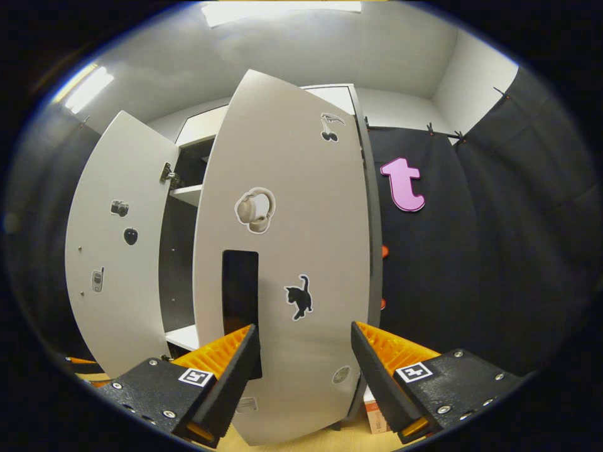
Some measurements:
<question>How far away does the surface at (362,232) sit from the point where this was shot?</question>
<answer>About 298 mm</answer>
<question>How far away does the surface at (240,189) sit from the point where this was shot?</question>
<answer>About 201 mm</answer>
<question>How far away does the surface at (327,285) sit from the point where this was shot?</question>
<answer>About 247 mm</answer>
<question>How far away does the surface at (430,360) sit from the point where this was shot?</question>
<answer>About 62 mm</answer>
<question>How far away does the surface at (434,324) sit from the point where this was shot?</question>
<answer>About 590 mm</answer>
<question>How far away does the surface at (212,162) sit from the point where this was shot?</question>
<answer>About 185 mm</answer>
